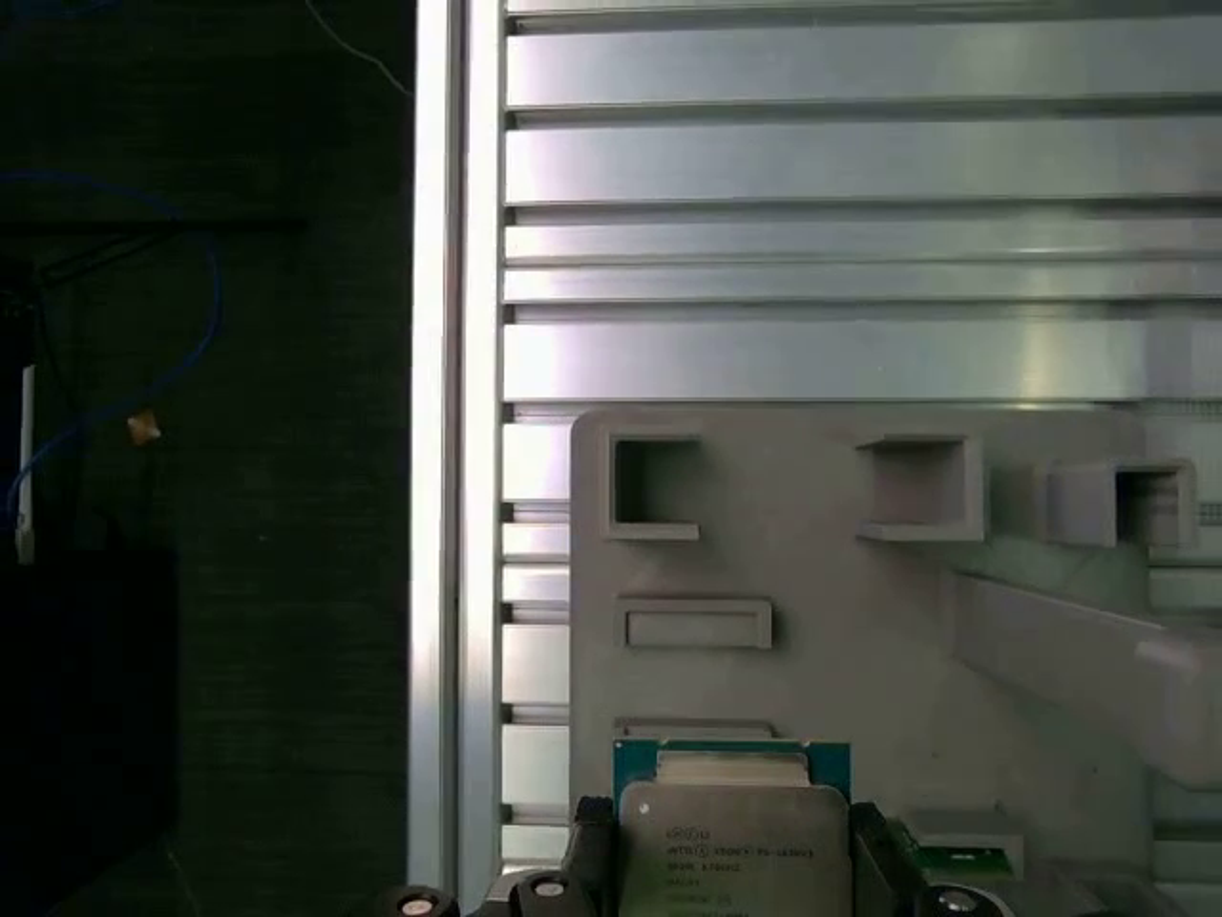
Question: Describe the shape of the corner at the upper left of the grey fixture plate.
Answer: Rounded

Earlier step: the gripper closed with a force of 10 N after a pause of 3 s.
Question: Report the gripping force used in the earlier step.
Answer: The gripper closed with a force of 10 N.

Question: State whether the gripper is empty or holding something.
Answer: The gripper is holding a processor chip between its fingers.

Question: Tell me how far into the scene the cpu @ (736,841) sits, measured from the camera. Use inches.
Answer: 4.6

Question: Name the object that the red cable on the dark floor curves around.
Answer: The cable is blue, not red.

Question: Estimate how far from the lens the shallow rectangular pocket @ (695,623) is. Use inches.
Answer: 11.0

Question: How wide is the shallow rectangular pocket @ (695,623), so I know how far to open the claw, in inches?
Answer: 0.7

